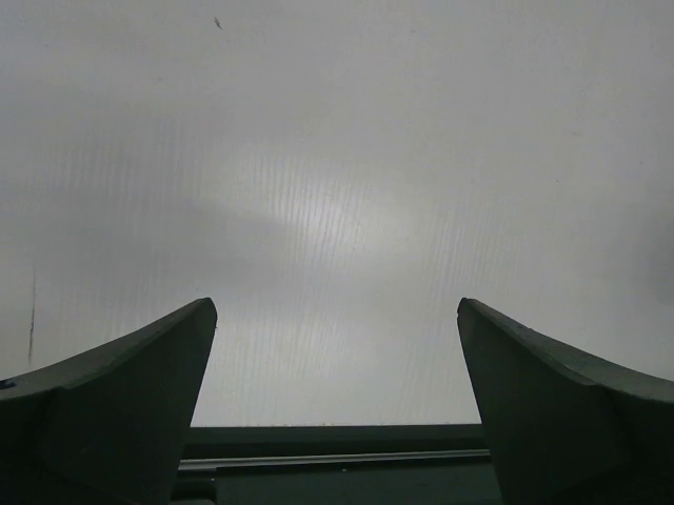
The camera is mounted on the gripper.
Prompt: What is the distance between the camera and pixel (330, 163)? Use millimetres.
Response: 288 millimetres

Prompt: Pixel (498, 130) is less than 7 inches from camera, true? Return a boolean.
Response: false

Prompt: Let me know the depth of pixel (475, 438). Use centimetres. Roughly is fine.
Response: 37 centimetres

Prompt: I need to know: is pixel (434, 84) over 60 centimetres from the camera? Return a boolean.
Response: false

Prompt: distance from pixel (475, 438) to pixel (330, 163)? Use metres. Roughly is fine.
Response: 0.28 metres

